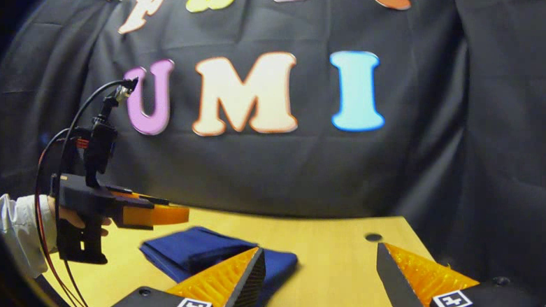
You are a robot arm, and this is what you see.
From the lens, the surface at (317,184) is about 74.6 centimeters away.
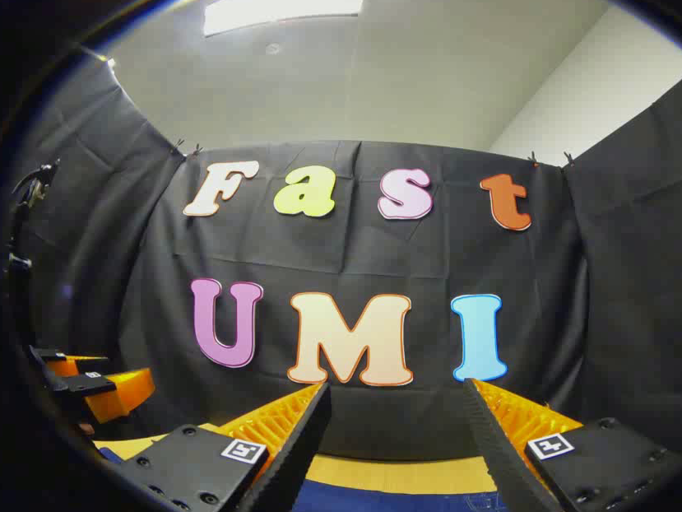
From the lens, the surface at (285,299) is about 71.5 centimeters away.
